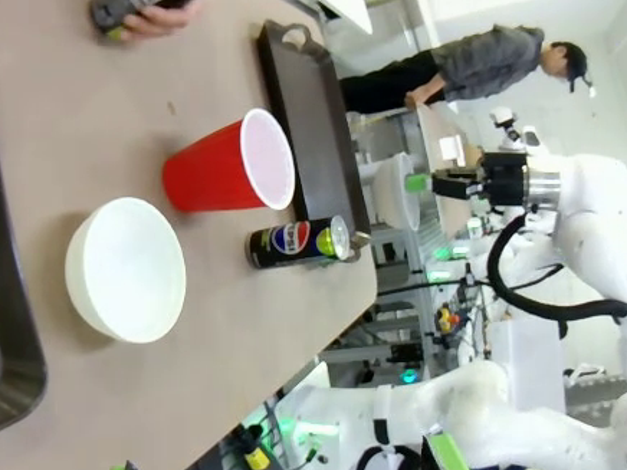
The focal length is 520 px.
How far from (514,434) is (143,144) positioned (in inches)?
26.95

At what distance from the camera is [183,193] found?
0.497m

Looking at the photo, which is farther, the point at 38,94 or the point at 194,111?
the point at 194,111

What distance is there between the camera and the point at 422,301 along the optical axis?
8.431 ft

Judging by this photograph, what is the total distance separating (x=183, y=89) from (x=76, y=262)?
28.8cm

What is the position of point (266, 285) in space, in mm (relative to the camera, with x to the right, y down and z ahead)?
(-59, 63, 655)

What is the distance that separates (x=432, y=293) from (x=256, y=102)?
2024 mm

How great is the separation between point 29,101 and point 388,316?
2.622m

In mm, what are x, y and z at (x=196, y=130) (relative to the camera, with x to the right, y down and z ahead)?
(-130, -119, 568)

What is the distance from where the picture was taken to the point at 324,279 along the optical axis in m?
0.825

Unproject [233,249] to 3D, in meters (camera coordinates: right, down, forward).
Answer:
(-0.092, 0.016, 0.598)

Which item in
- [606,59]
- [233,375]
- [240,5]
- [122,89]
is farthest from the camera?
[606,59]

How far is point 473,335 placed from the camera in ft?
9.996

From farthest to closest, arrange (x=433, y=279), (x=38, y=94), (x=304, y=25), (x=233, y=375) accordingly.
1. (x=433, y=279)
2. (x=304, y=25)
3. (x=233, y=375)
4. (x=38, y=94)

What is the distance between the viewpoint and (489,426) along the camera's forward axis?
2.494ft

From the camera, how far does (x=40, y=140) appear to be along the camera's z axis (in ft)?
1.199

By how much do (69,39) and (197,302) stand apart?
28.7cm

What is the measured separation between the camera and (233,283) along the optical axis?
0.586m

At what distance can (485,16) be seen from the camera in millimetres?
3448

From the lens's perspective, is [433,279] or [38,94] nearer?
[38,94]

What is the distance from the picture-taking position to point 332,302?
33.22 inches

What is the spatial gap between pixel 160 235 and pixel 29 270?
0.111 m

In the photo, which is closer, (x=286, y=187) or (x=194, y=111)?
(x=286, y=187)
